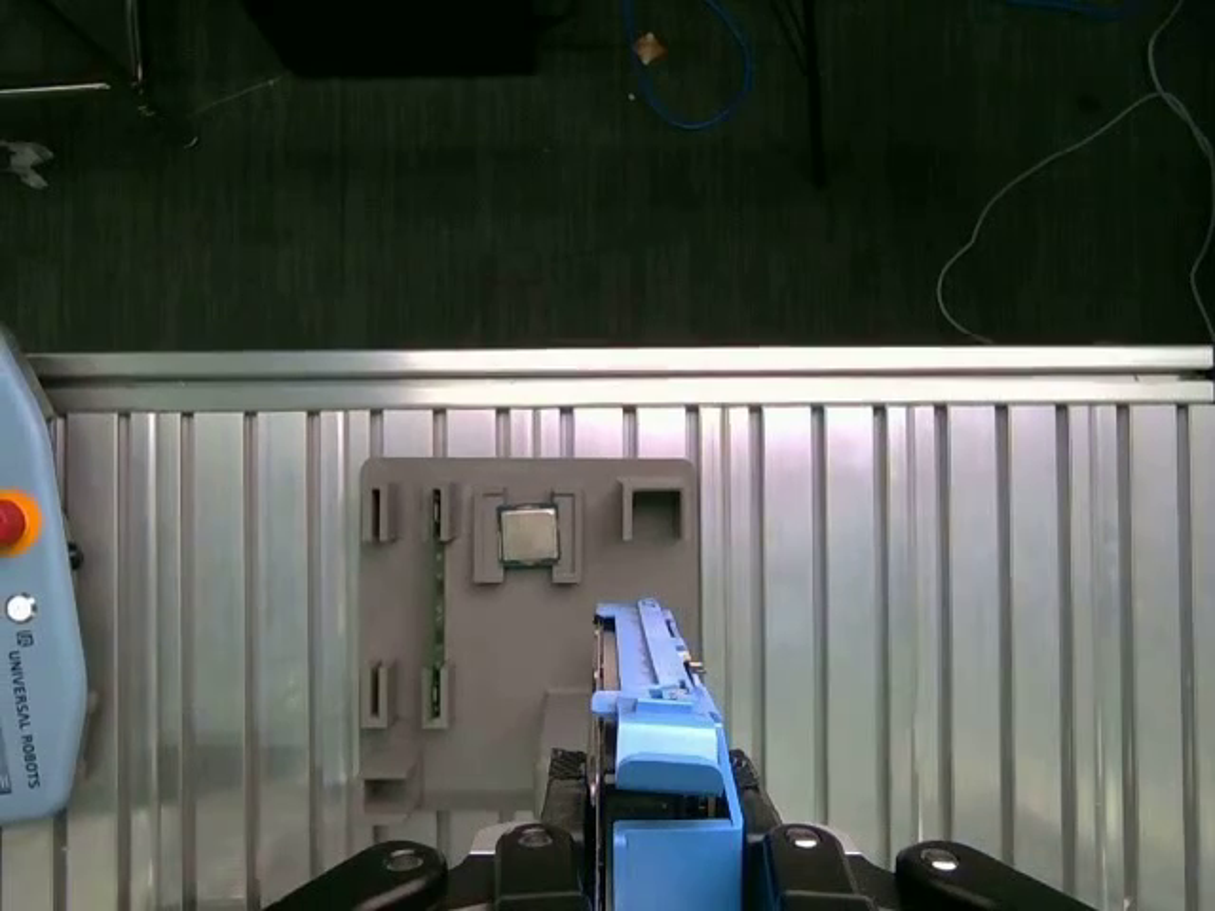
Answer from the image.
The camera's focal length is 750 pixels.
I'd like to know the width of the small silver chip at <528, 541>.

That'd be about 34 mm.

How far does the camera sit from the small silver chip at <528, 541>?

Depth: 451 mm.

